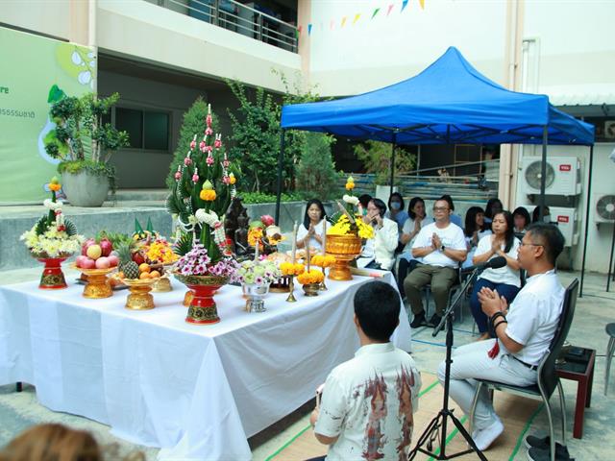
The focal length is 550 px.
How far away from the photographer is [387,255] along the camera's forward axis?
6082 mm

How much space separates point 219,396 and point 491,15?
10393 mm

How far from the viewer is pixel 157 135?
49.1ft

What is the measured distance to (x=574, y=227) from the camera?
8922mm

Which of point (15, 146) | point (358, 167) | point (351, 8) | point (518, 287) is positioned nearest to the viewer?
point (518, 287)

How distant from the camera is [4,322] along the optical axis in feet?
11.7

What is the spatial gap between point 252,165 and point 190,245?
882 cm

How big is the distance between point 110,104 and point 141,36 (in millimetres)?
2042

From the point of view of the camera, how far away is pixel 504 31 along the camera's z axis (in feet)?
34.8

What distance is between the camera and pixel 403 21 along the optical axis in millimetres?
12031

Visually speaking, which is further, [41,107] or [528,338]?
[41,107]

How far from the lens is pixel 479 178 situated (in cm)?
1098

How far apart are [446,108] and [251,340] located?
3269mm

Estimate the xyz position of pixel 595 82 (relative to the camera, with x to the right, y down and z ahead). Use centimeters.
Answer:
(480, -248, 924)

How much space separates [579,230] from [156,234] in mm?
7770

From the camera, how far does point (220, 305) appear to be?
3.38m

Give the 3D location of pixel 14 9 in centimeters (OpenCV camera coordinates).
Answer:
(-443, -336, 839)

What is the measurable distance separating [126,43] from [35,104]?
225cm

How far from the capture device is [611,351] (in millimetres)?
4203

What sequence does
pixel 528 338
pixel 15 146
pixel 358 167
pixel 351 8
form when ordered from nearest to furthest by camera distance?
1. pixel 528 338
2. pixel 15 146
3. pixel 351 8
4. pixel 358 167

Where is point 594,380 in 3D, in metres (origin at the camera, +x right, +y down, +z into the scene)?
(2.26, 1.19, 4.37)

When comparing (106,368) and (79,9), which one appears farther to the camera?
(79,9)
